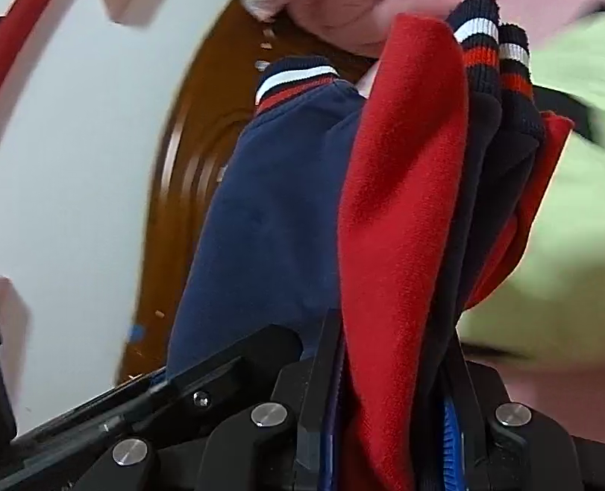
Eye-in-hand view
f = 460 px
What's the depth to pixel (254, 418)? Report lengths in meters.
I'd say 0.077 m.

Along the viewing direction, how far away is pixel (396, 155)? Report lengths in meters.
The depth is 0.078 m.

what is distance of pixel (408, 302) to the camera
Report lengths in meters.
The depth is 0.079 m.

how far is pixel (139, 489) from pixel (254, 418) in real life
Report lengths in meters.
About 0.025 m, straight-line.

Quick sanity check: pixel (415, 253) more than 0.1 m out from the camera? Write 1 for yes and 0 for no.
0

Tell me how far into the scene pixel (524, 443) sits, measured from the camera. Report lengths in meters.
Depth: 0.064 m.

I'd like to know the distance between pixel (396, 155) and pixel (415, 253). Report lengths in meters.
About 0.018 m, straight-line.

